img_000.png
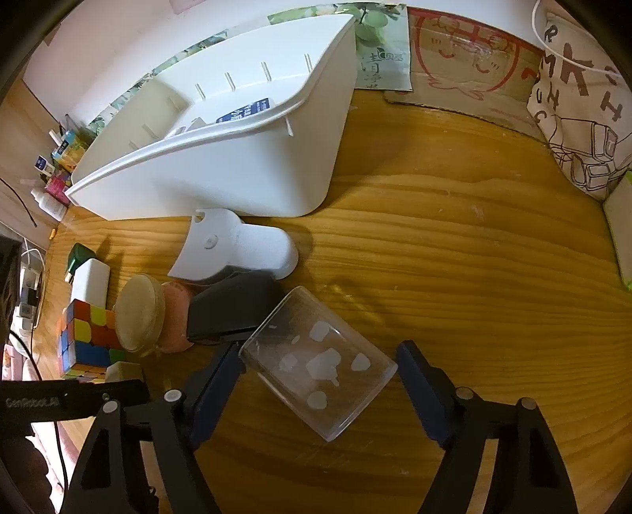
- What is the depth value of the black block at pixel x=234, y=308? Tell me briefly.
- Approximately 11.8 cm.
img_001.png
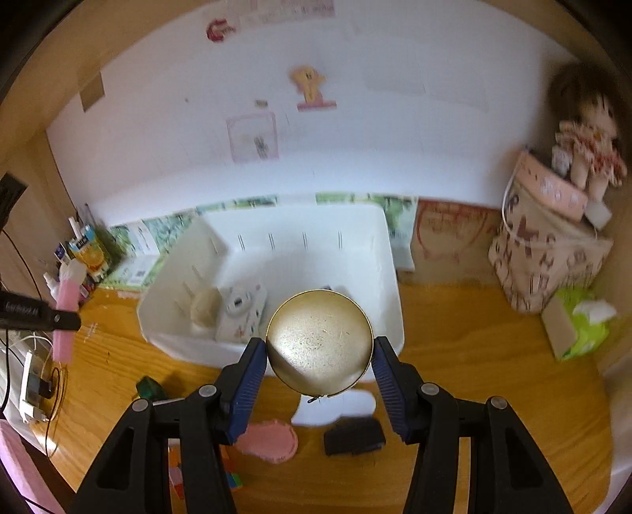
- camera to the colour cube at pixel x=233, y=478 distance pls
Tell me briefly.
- Around 17.3 cm.
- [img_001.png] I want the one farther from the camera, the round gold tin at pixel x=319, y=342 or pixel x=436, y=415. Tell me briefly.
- Probably the round gold tin at pixel x=319, y=342.
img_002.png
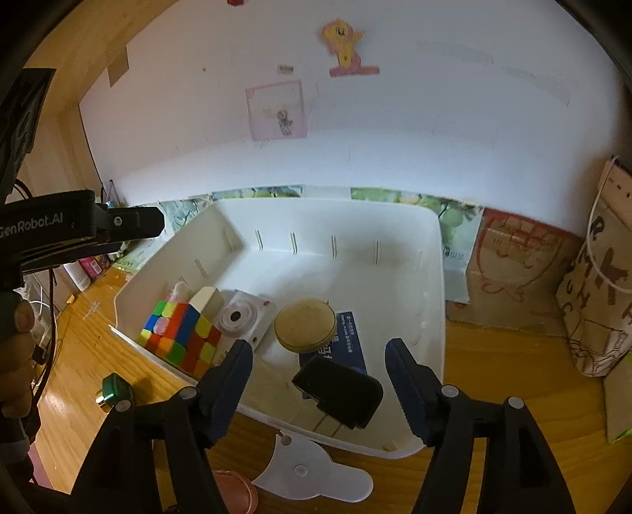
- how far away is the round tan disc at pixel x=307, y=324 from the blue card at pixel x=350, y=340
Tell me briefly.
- About 3.9 cm.
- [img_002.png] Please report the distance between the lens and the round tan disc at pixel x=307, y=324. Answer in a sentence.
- It's 20.0 cm away.
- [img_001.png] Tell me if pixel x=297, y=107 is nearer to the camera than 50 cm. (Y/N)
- Y
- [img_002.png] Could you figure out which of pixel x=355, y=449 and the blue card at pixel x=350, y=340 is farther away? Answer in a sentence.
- I'd go with the blue card at pixel x=350, y=340.
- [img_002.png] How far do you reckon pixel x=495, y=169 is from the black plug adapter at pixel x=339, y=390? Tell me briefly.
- Best guess: 25.5 cm.
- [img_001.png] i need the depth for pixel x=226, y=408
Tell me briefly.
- 6.9 cm from the camera.
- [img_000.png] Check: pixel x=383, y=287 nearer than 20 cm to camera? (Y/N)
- Y
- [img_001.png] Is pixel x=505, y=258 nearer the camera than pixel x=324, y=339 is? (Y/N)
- N
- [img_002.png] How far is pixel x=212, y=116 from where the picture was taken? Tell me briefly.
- Looks like 24.3 cm.
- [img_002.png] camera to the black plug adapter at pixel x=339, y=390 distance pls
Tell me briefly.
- Roughly 14.7 cm from the viewpoint.
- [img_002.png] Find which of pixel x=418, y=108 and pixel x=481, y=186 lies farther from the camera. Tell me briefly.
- Probably pixel x=481, y=186.
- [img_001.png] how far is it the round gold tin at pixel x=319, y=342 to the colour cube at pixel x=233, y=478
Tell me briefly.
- Roughly 20.0 cm in a straight line.
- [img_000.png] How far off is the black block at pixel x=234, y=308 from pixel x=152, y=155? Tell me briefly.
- Approximately 9.6 cm.
